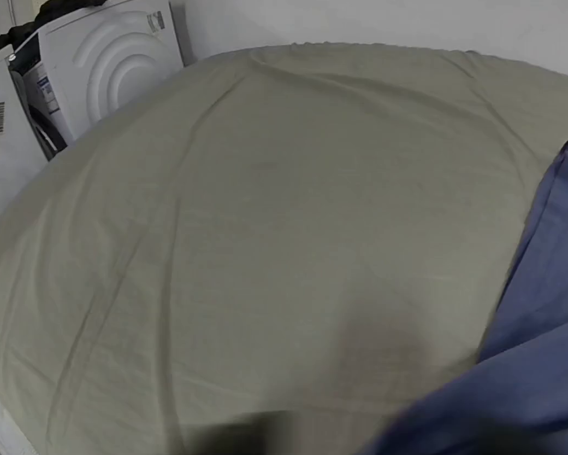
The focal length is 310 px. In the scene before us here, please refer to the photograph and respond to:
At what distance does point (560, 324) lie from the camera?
0.131m

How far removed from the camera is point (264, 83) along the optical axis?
0.561 meters

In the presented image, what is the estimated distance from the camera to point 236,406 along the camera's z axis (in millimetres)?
154

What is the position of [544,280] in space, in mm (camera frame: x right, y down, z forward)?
(172, 30, 154)

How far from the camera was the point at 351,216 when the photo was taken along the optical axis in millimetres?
242

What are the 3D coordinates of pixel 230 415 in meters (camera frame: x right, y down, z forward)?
(-0.035, 0.100, 0.151)

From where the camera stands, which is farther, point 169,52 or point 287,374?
point 169,52

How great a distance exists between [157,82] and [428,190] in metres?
1.114

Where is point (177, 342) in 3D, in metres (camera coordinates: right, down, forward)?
(-0.074, 0.072, 0.194)

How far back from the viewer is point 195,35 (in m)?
1.172

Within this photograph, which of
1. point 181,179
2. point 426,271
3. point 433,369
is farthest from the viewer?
point 181,179

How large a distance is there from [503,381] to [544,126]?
0.396 m

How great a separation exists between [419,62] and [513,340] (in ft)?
2.139

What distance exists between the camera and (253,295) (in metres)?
0.208

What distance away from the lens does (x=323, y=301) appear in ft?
0.627

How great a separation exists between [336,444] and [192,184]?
28.6 centimetres

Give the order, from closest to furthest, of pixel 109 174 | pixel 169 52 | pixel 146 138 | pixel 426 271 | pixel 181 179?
pixel 426 271
pixel 181 179
pixel 109 174
pixel 146 138
pixel 169 52

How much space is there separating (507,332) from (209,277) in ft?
0.677

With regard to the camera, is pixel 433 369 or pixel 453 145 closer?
pixel 433 369

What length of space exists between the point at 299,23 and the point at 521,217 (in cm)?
108.5

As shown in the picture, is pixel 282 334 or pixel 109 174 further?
pixel 109 174

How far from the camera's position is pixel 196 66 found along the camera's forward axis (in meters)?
0.913

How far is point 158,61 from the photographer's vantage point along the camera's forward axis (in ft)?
3.335
